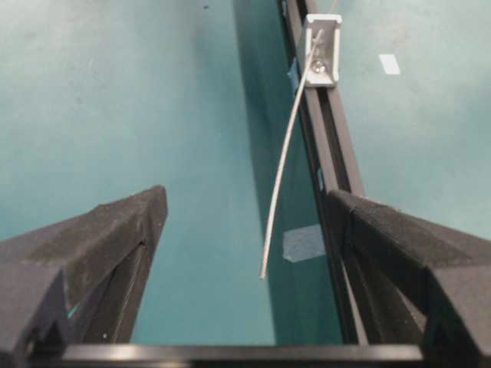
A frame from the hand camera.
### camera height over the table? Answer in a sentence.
It's 23.8 cm up.

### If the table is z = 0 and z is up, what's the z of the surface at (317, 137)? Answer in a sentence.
It's 3.7 cm up.

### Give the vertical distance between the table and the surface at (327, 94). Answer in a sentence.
It's 3.5 cm up.

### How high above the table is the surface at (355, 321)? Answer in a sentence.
Its height is 3.6 cm.

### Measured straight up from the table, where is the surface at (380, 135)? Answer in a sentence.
Its height is 0.0 cm.

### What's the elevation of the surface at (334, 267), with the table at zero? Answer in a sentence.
It's 2.6 cm up.

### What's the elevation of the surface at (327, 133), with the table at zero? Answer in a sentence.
It's 3.4 cm up.

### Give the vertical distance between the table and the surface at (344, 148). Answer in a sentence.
Its height is 3.8 cm.

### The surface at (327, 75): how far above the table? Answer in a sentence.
Its height is 4.0 cm.

